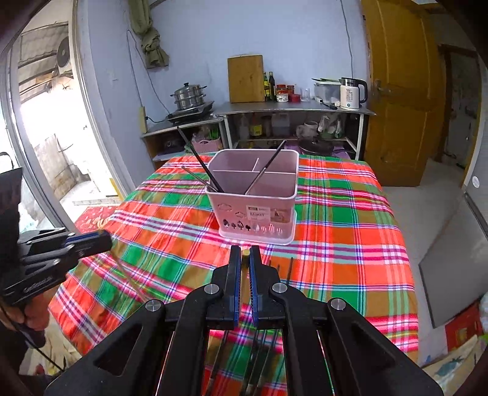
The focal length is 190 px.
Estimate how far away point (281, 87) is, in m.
1.365
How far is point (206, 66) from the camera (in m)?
1.359
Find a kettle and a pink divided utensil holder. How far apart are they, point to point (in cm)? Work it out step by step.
Kettle: pixel (349, 86), depth: about 93.5 cm
Pink divided utensil holder: pixel (263, 216), depth: about 30.4 cm
Difference across the image: about 108.2 cm
Depth difference = 93.5 - 30.4 = 63.1 cm
Total distance = sqrt(difference across the image^2 + depth difference^2) = sqrt(108.2^2 + 63.1^2) = 125.3 cm
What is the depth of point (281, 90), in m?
1.362
